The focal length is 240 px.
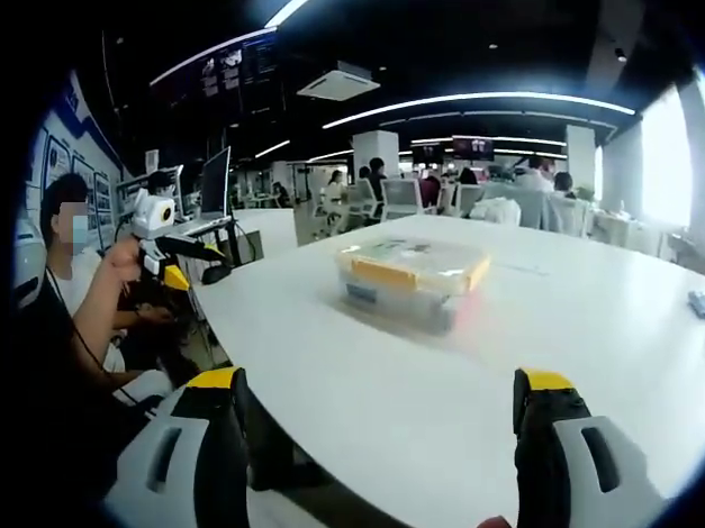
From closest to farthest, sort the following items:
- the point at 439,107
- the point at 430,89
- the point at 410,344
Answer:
1. the point at 410,344
2. the point at 430,89
3. the point at 439,107

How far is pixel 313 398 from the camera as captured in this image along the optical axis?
220 millimetres

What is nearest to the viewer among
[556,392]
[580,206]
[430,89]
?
[556,392]

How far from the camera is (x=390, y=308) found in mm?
381

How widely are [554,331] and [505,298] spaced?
0.410 feet

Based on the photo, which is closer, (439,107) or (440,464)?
(440,464)

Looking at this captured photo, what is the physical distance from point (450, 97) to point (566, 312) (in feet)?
14.047

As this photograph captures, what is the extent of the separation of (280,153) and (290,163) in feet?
1.129

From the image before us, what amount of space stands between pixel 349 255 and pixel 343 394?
21.5 centimetres

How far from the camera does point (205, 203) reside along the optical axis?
823mm

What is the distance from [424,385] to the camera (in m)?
0.221

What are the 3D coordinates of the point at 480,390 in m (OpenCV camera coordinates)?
(0.130, 0.134, 0.197)

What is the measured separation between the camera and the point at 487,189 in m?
1.336

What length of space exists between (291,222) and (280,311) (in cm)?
194.6

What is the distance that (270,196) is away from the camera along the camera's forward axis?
494.8cm

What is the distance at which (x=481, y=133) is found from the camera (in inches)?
159.37

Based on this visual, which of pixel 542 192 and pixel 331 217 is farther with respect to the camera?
pixel 331 217

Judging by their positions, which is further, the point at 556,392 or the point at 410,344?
the point at 410,344

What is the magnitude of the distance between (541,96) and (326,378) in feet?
15.296

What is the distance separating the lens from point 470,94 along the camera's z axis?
2887 mm

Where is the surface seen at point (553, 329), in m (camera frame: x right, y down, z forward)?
(0.298, 0.100, 0.253)

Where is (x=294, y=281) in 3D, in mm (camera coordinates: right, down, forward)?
(-130, 38, 519)

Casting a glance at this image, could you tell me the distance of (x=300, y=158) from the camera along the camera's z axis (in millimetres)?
4923
